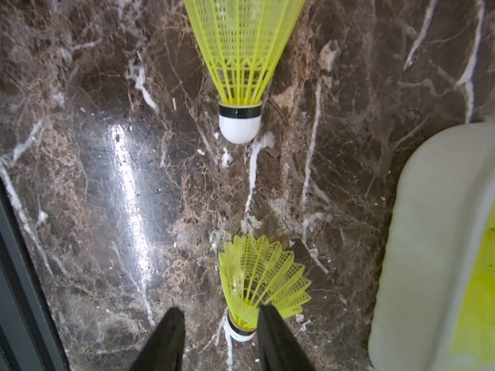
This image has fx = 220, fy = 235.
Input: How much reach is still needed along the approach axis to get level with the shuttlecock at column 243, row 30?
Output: Looks like 5.4 centimeters.
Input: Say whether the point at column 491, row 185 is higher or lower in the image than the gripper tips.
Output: The point at column 491, row 185 is higher in the image.
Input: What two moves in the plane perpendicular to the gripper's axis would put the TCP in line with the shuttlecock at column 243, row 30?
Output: Go 0.8 centimeters to the right and 10.5 centimeters up.
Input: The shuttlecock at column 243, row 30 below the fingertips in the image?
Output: No.
